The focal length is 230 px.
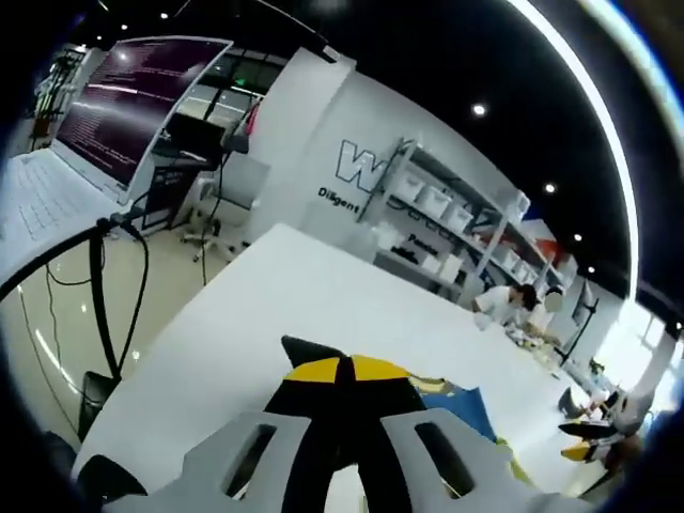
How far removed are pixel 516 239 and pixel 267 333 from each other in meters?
3.747

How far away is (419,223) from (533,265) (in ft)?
8.733

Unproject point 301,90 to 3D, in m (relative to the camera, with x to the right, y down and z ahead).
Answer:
(-0.493, -1.812, 1.958)

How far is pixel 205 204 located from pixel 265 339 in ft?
6.087

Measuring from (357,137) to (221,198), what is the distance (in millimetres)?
1684

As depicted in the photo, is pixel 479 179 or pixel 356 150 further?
pixel 479 179

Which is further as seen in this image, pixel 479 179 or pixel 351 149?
pixel 479 179

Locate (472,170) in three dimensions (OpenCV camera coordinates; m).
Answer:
(1.828, -1.247, 2.764)

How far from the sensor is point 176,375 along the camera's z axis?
0.171m

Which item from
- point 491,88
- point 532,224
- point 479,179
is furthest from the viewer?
point 532,224

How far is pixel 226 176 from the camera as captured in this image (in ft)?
6.144

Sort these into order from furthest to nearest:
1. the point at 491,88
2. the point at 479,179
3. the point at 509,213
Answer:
the point at 479,179 > the point at 509,213 > the point at 491,88

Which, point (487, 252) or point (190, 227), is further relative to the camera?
point (487, 252)

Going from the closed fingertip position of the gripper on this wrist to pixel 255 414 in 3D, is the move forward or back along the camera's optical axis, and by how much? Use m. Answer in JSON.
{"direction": "back", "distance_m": 0.069}

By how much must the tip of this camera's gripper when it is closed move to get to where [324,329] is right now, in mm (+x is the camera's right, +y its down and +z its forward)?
(-42, 92, 299)

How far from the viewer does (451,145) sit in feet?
8.605

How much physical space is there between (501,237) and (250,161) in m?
3.735

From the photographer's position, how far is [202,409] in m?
0.156

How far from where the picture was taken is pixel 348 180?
2.598 metres

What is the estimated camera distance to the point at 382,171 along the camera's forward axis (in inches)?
103.20

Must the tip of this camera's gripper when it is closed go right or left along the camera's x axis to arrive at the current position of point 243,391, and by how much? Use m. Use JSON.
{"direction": "left", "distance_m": 0.118}

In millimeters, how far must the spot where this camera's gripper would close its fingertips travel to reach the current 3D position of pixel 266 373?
196

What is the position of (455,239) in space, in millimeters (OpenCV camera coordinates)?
(1566, -236, 3003)

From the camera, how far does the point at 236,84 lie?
232.7 cm

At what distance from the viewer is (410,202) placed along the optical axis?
7.027ft

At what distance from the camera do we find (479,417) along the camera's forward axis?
30.7cm

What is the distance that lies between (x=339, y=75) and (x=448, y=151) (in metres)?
1.729
